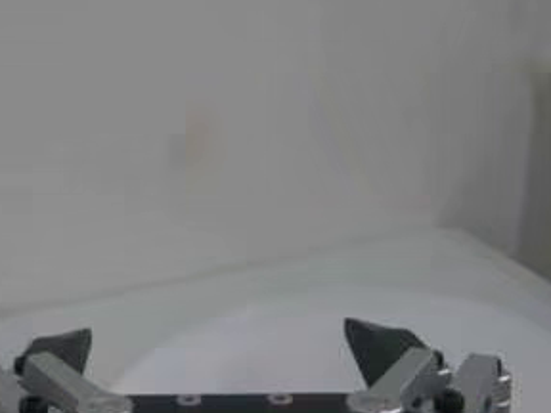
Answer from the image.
**How much more remote from the camera is the spot at pixel (x=324, y=157) than the spot at pixel (x=305, y=318)? Roughly is fine.**
By about 16 cm.

**What's the length of the vector from the spot at pixel (x=144, y=39) to the spot at pixel (x=307, y=35)? Roughly is fine.**
It comes to 16 cm.

**What is the distance between the camera and the spot at pixel (x=488, y=345)? Roughly is fine.**
Around 46 cm.

**How far does the camera sit from the spot at pixel (x=106, y=150)? Roughly is fine.**
62 cm or so.

